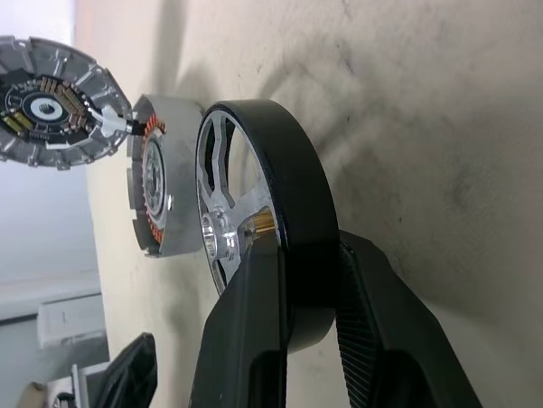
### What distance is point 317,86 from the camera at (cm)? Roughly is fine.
Approximately 12 cm.

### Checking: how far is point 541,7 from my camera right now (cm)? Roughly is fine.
The camera is 7 cm from point 541,7.

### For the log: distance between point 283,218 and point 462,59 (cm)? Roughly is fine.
Looks like 5 cm.

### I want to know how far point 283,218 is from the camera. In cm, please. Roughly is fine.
8 cm from the camera.

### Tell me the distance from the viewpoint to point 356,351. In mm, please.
Close to 71 mm.

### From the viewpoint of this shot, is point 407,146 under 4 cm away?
no

